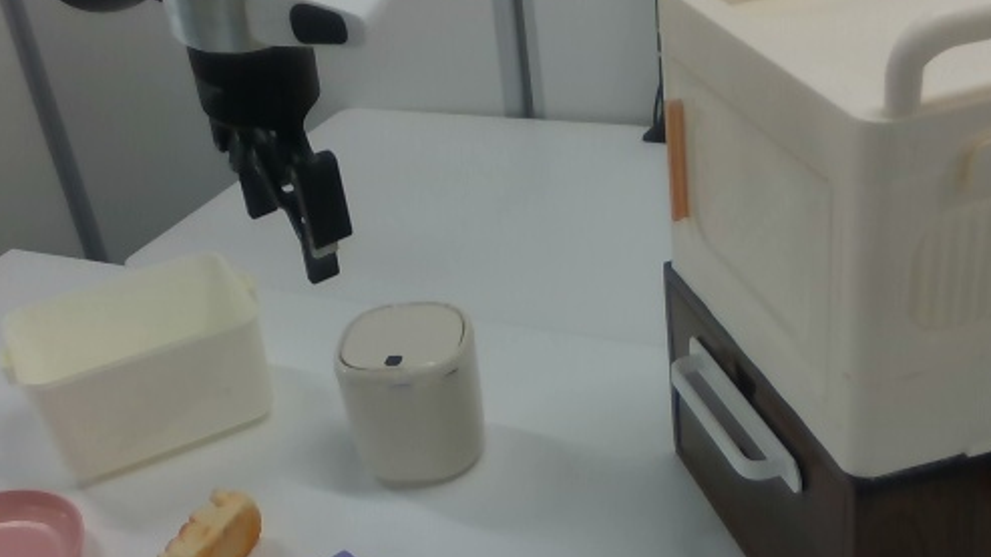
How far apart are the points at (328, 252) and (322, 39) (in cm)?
15.1
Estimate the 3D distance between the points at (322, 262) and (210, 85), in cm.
13.4
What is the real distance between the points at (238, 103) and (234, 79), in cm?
1.6
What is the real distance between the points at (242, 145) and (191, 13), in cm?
11.9
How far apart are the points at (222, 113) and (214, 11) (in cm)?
7.4
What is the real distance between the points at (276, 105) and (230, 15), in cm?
6.7
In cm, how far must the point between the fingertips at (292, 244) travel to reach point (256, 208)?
4.5
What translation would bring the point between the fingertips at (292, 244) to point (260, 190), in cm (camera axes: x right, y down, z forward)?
-2.5, -4.0, 1.3
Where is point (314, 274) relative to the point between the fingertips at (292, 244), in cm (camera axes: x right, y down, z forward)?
2.1, 2.5, -3.8
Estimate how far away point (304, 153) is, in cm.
74.9
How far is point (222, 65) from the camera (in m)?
0.716
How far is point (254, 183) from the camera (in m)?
0.858
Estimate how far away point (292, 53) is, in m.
0.723
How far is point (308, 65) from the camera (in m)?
0.741
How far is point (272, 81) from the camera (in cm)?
72.6
